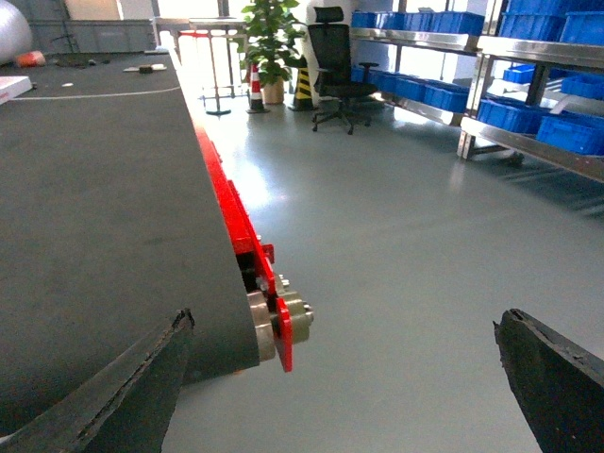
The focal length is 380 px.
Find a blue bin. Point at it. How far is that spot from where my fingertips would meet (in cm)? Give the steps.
Where the fingertips would meet: pixel (342, 320), depth ≈ 10.1 cm
Blue bin: pixel (535, 27), depth ≈ 228.6 cm
Ahead = object depth - fingertip depth = 228.6 - 10.1 = 218.5 cm
Right of the fingertips ≈ 136.1 cm
Down from the fingertips ≈ -127.5 cm
Distance = √(ahead² + right² + down²) = √(218.5² + 136.1² + (-127.5)²) = 287.3 cm
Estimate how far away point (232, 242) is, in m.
0.553
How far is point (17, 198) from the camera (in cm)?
67.1
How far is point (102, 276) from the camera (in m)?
0.477
